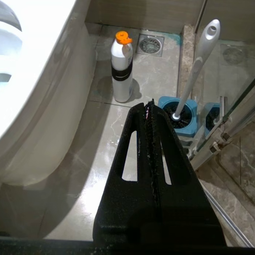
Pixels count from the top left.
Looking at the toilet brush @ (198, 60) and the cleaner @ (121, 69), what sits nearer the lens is the toilet brush.
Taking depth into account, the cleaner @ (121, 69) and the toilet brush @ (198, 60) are 277 mm apart.
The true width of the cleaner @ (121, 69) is 58 mm.
